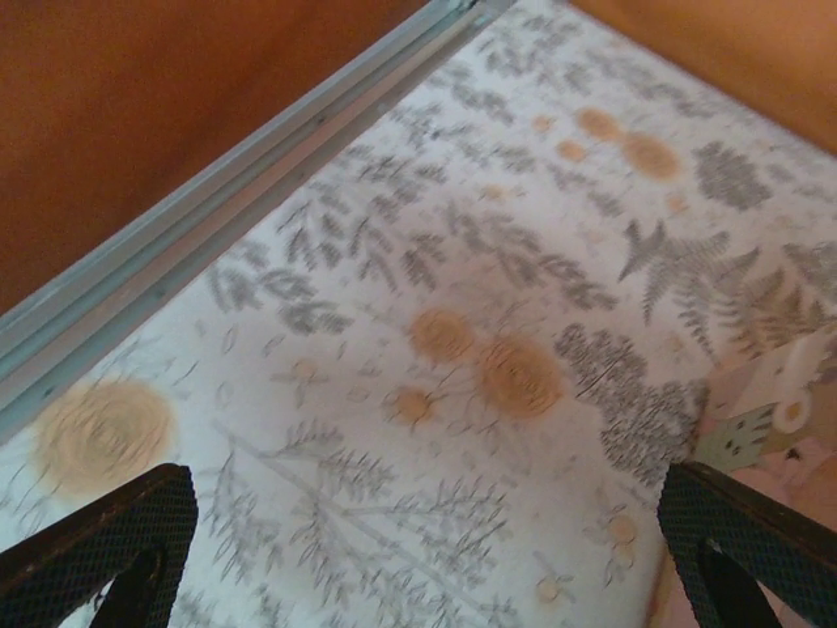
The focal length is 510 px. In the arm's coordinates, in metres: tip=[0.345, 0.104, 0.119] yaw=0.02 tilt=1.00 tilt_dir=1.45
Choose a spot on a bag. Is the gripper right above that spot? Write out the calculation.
Bag: pixel (774, 406)
Where the gripper would land: (363, 548)
Error right in the picture ≈ 0.155 m
Error up in the picture ≈ 0.050 m
Picture right, in the arm's axes = (cos(yaw), sin(yaw)) = (cos(0.02), sin(0.02)) = (1.000, 0.020)
Picture up, in the arm's axes = (-sin(yaw), cos(yaw)) = (-0.020, 1.000)
Move = error right × picture right + error up × picture up = 0.155 × (1.000, 0.020) + 0.050 × (-0.020, 1.000) = (0.154, 0.053) m
New position = tip + move = (0.345, 0.104) + (0.154, 0.053) = (0.499, 0.157) m
Distance to move = √(0.154² + 0.053²) = 0.163 m
Lined up (within 0.02 m)? 0.163 ≥ 0.02, so no
